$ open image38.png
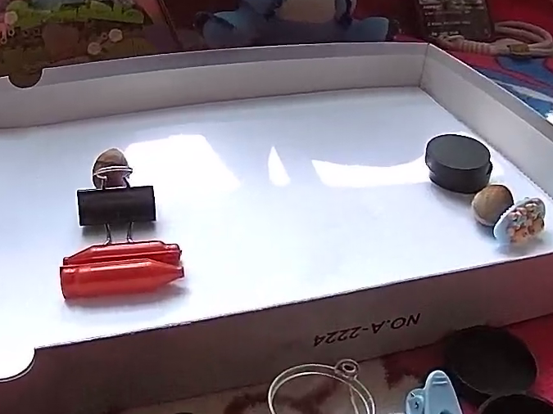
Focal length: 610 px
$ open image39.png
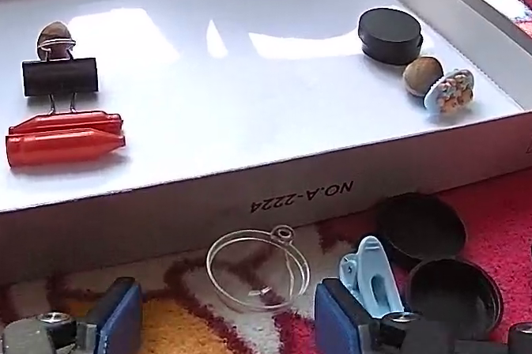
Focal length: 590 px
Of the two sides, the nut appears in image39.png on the left.
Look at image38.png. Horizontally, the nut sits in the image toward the left.
